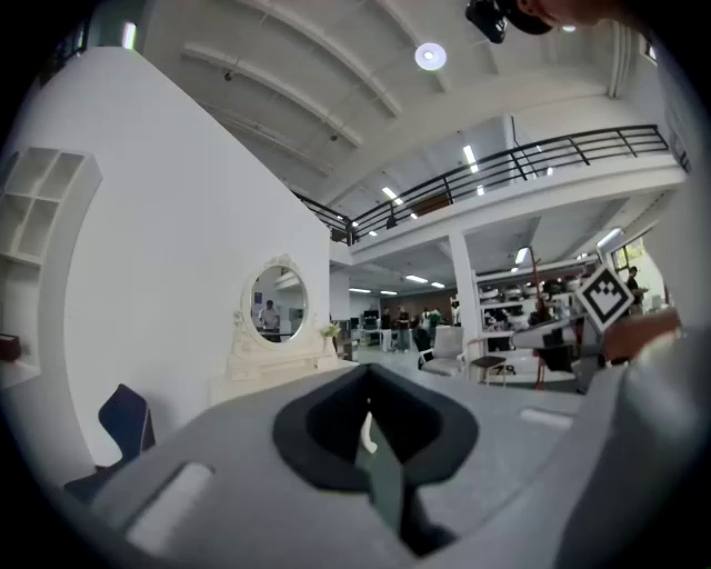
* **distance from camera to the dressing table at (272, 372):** 98.3 centimetres
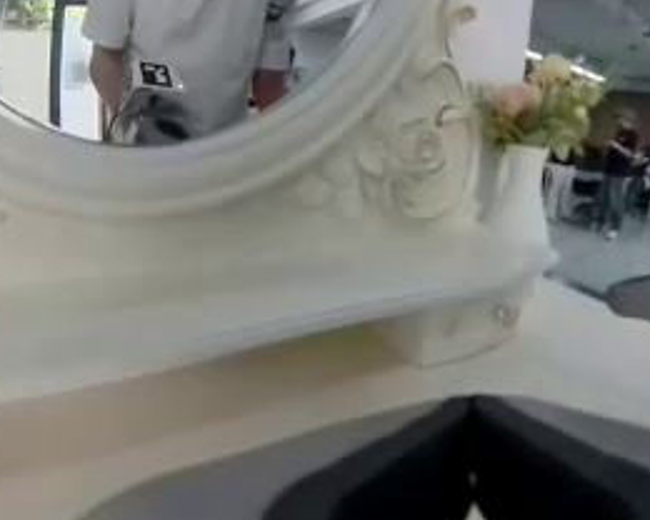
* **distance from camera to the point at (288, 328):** 25.9 centimetres
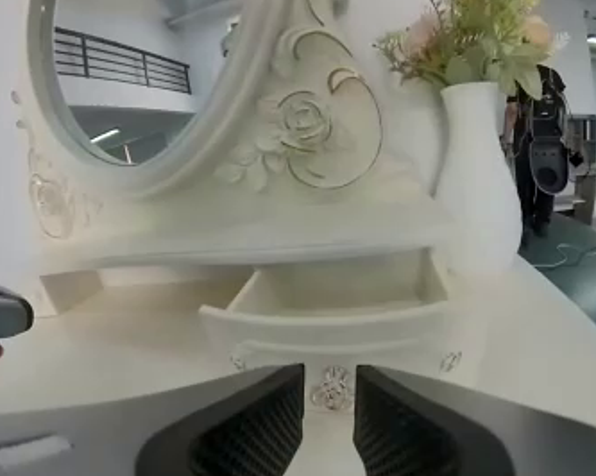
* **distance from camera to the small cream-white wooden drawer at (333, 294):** 24.2 centimetres
